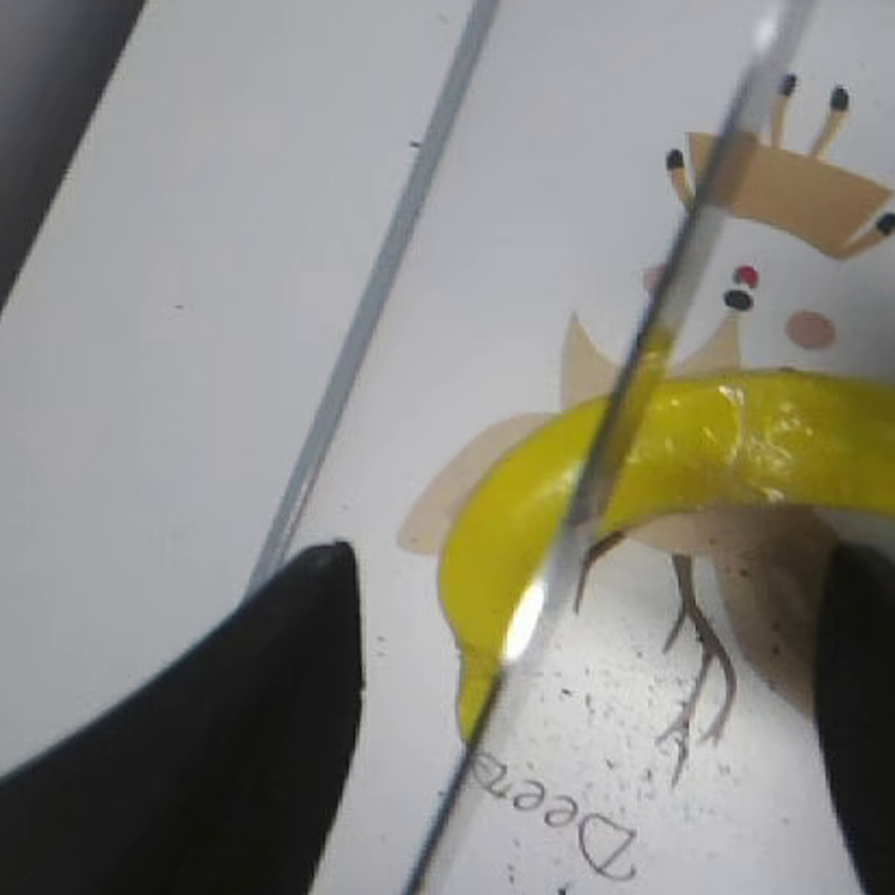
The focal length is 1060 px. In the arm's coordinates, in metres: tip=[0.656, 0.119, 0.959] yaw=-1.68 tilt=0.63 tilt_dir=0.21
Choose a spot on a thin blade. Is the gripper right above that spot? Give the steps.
Thin blade: pixel (692, 289)
Spot straight below the gripper: (722, 610)
Offset right in the image ≈ -0.006 m
Offset up in the image ≈ 0.091 m
Image right, in the arm's axes = (cos(yaw), sin(yaw)) = (cos(-1.68), sin(-1.68)) = (-0.109, -0.994)
Image up, in the arm's axes = (-sin(yaw), cos(yaw)) = (0.994, -0.109)
Move = offset right × image right + offset up × image up = -0.006 × (-0.109, -0.994) + 0.091 × (0.994, -0.109) = (0.091, -0.004) m
Goal = tip + move = (0.656, 0.119) + (0.091, -0.004) = (0.747, 0.115) m
Length of the move = √(0.091² + (-0.004)²) = 0.091 m
Lined up (within 0.02 m)? 0.091 ≥ 0.02, so no
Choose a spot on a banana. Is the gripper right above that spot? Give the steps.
Banana: pixel (865, 451)
Spot straight below the gripper: (722, 610)
Offset right in the image ≈ 0.038 m
Offset up in the image ≈ 0.038 m
Image right, in the arm's axes = (cos(yaw), sin(yaw)) = (cos(-1.68), sin(-1.68)) = (-0.109, -0.994)
Image up, in the arm's axes = (-sin(yaw), cos(yaw)) = (0.994, -0.109)
Move = offset right × image right + offset up × image up = 0.038 × (-0.109, -0.994) + 0.038 × (0.994, -0.109) = (0.034, -0.042) m
Goal = tip + move = (0.656, 0.119) + (0.034, -0.042) = (0.690, 0.077) m
Length of the move = √(0.034² + (-0.042)²) = 0.054 m
Lined up (within 0.02 m)? 0.054 ≥ 0.02, so no
